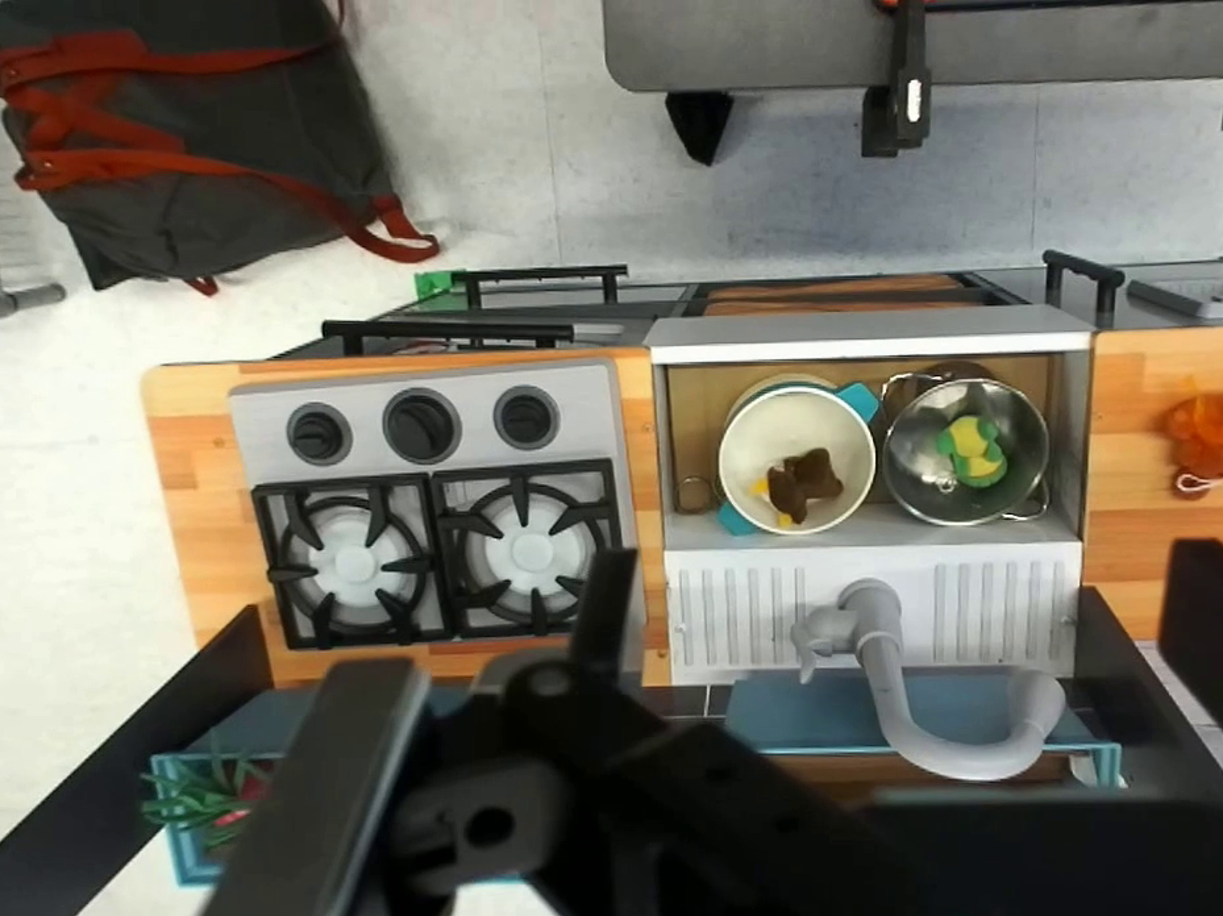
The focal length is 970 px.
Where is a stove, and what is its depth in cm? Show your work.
Location: (440, 478)
Endpoints: (258, 522), (628, 492)
Apparent size = sqrt((628 - 258)**2 + (522 - 492)**2) = 371 px
True size ~ 29.0 cm
Distance from the camera = focal length * true size / apparent size = 970 * 29.0 / 371 = 75.8 cm
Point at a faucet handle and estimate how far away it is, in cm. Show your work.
Location: (820, 636)
Endpoints: (797, 655), (852, 612)
Apparent size = sqrt((852 - 797)**2 + (655 - 612)**2) = 70 px
True size ~ 5.6 cm
Distance from the camera = focal length * true size / apparent size = 970 * 5.6 / 70 = 77.6 cm
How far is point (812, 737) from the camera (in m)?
0.684
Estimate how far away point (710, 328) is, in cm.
78.5
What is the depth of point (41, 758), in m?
1.597
